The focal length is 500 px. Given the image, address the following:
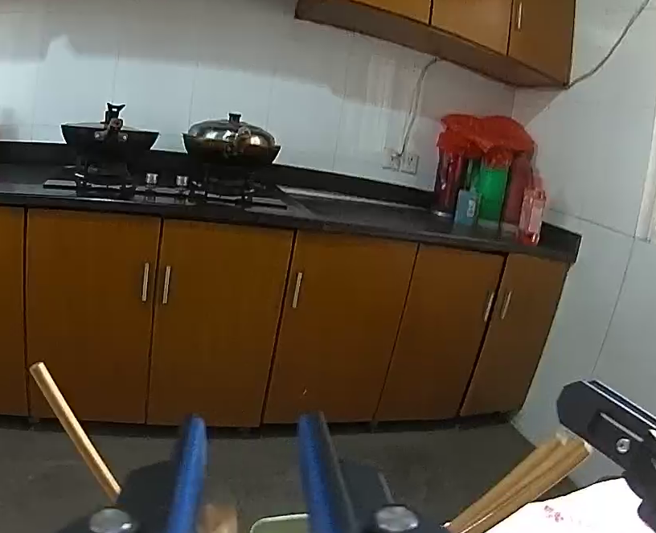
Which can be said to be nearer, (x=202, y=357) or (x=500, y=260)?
(x=202, y=357)

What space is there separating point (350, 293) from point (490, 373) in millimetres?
743

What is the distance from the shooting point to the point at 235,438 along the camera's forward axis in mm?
1549

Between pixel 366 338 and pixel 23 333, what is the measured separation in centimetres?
106.9

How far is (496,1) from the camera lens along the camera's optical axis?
1.659 meters

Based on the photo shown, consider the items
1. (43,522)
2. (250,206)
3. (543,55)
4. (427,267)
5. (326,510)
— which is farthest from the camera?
(543,55)

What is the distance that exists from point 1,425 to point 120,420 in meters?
0.417

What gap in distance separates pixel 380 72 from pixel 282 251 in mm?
1013

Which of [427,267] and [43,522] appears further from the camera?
[427,267]

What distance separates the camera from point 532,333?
6.176 ft

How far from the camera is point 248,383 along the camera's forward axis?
1.514 m

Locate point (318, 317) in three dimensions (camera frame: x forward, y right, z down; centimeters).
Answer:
(152.4, -2.8, 15.8)

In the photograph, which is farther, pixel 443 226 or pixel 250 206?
pixel 443 226

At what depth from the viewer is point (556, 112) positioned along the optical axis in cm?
196.7

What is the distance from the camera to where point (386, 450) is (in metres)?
1.667

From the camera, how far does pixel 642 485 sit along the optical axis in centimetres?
11.3

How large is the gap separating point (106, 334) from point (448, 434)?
4.373ft

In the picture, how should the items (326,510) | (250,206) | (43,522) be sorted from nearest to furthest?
(326,510), (43,522), (250,206)

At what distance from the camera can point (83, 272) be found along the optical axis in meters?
1.231

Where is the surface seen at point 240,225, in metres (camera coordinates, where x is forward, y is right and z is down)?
(1.359, -0.240, -0.115)

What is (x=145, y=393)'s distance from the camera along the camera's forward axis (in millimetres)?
1401

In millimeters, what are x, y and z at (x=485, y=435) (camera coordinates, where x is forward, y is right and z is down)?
(1904, 673, 680)

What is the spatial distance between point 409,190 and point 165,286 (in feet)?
3.966
